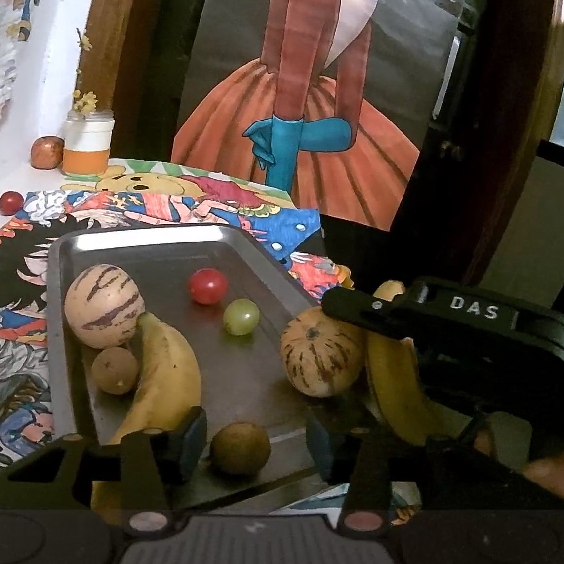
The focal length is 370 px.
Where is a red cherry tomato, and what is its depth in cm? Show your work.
Pixel: (208, 285)
Edges: (188, 287), (227, 287)
Size in pixels = 227 - 188 = 39 px
True size ≈ 3.1 cm
Depth = focal length · true size / size in pixels = 370 · 3.1 / 39 = 29.4 cm
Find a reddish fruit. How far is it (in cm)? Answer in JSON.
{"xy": [47, 153], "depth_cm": 49.6}
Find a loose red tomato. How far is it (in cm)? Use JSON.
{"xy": [11, 201], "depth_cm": 34.7}
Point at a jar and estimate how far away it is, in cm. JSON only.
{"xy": [87, 146], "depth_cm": 48.0}
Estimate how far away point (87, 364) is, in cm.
21.1
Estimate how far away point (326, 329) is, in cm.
20.5
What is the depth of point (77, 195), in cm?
38.7
